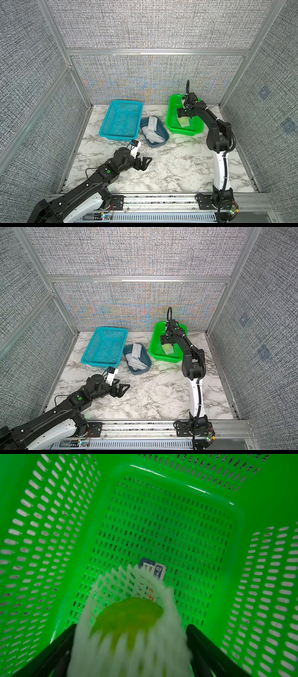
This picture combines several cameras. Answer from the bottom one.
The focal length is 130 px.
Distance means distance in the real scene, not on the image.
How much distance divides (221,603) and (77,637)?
0.169 metres

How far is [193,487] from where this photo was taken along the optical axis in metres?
0.175

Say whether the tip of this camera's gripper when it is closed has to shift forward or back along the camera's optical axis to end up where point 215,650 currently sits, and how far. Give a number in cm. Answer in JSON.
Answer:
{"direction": "back", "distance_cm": 2.1}

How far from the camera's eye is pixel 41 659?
58mm

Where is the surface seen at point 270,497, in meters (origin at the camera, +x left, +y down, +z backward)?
(-0.130, -0.069, -0.152)

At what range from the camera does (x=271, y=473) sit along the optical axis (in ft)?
0.461

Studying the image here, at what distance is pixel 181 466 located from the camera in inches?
6.18

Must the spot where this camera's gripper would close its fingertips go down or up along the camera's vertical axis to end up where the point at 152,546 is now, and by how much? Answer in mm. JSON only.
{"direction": "up", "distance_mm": 72}

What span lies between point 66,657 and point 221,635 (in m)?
0.167

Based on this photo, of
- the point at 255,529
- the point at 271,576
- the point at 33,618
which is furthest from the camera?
the point at 255,529

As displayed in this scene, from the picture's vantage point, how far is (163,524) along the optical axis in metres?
0.169

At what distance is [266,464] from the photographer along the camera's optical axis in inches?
5.43

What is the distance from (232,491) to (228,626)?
0.156 metres

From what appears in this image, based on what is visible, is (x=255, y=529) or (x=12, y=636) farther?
(x=255, y=529)

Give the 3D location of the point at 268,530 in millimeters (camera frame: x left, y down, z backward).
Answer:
(-128, -35, -152)

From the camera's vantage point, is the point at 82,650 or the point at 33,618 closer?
the point at 82,650

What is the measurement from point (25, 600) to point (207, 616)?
0.203 m

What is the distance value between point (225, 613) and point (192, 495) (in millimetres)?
148

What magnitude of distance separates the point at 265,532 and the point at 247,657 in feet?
0.403

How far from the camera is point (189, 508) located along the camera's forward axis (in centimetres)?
17.5

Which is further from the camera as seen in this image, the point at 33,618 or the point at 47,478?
the point at 33,618

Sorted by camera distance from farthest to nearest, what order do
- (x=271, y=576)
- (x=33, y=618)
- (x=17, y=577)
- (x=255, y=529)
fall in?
(x=255, y=529)
(x=271, y=576)
(x=33, y=618)
(x=17, y=577)

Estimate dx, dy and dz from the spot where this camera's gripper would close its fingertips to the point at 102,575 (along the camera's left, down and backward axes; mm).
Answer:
(48, -36, -60)

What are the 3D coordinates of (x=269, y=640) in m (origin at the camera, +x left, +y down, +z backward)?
(-0.106, 0.063, -0.129)

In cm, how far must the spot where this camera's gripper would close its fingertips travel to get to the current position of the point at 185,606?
9.6

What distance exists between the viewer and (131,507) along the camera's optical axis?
164mm

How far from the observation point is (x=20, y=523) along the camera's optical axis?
0.270 ft
